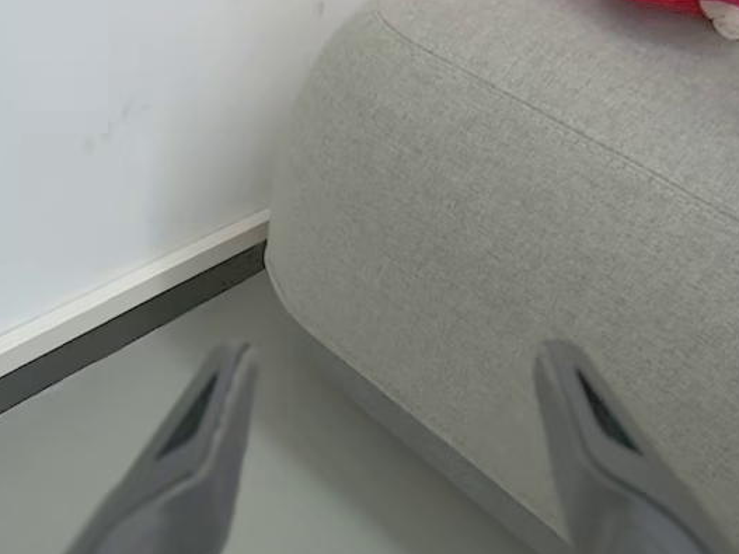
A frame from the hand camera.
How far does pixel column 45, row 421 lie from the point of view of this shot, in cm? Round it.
53 cm
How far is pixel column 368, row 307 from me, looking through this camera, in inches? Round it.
18 in
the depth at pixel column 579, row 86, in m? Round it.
0.35 m
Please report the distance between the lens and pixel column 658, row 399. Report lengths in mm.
328 mm
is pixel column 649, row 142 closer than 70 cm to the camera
yes
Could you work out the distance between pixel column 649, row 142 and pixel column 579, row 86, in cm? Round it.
5 cm
